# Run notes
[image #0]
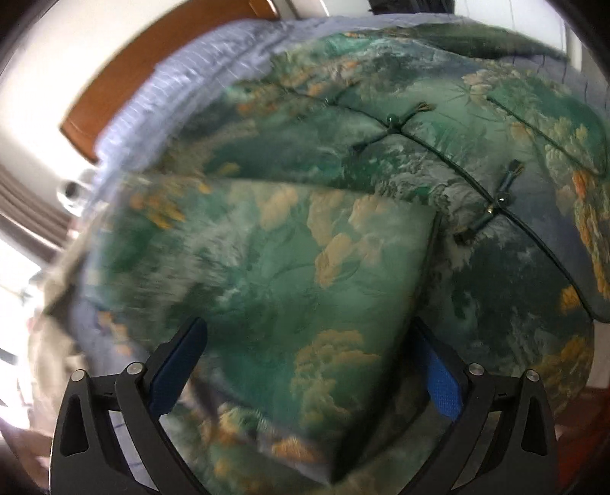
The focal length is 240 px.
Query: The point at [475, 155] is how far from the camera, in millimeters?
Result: 104 millimetres
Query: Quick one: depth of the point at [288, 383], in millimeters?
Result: 95 millimetres
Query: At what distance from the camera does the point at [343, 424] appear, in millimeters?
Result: 78 millimetres
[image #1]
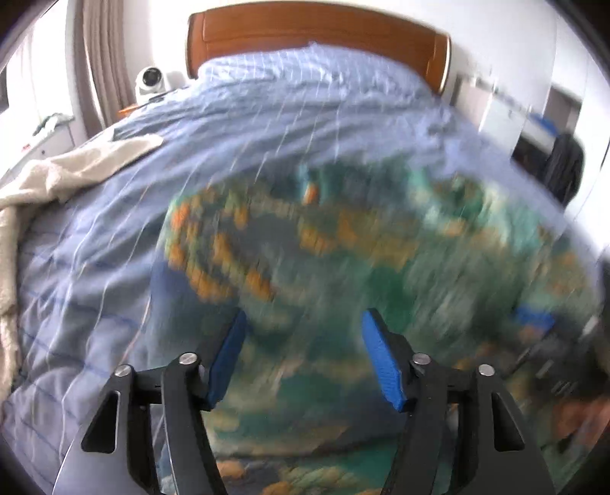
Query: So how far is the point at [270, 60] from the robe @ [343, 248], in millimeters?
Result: 1281 millimetres
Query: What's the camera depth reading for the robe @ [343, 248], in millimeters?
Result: 177 millimetres
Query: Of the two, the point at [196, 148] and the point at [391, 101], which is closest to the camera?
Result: The point at [196, 148]
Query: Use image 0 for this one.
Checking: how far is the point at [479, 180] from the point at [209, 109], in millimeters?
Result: 359 millimetres
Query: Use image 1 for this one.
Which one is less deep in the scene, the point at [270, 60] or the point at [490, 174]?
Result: The point at [490, 174]
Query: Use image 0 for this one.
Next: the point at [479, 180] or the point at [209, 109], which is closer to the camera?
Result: The point at [479, 180]
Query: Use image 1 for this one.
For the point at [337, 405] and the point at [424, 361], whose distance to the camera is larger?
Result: The point at [337, 405]
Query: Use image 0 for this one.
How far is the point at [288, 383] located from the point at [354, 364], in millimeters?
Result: 31 millimetres
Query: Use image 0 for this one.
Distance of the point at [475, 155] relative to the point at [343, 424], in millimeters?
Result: 159 millimetres
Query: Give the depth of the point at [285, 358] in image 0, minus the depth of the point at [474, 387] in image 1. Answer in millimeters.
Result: 47 millimetres
